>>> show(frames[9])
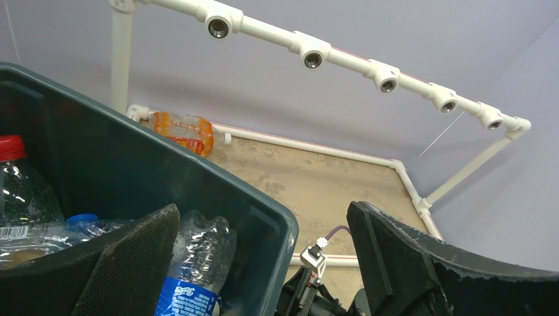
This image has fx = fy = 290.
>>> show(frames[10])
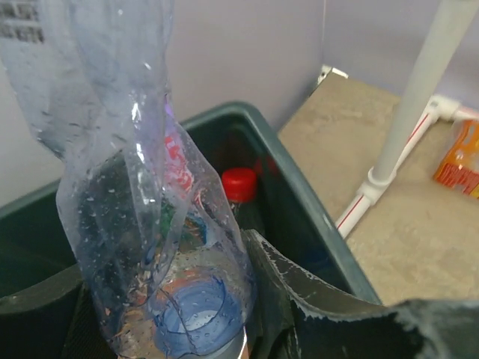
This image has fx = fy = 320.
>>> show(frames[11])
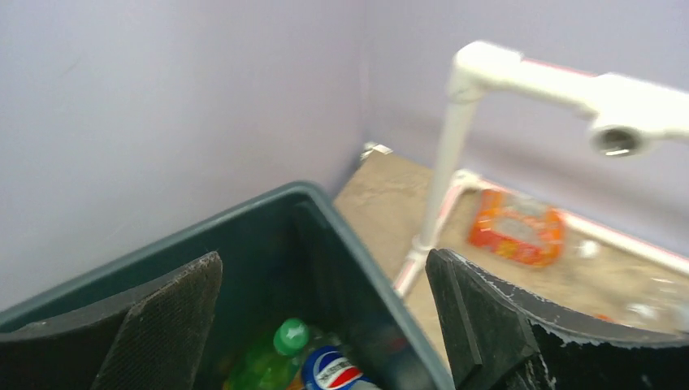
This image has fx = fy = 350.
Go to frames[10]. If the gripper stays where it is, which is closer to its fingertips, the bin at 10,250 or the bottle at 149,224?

bottle

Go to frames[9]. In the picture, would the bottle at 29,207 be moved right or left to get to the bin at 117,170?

right

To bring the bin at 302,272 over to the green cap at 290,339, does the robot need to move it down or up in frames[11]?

down

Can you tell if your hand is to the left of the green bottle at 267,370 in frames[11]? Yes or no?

No

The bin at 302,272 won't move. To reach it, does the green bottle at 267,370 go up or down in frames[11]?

up

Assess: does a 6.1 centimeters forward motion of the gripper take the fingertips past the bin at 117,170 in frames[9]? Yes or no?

No

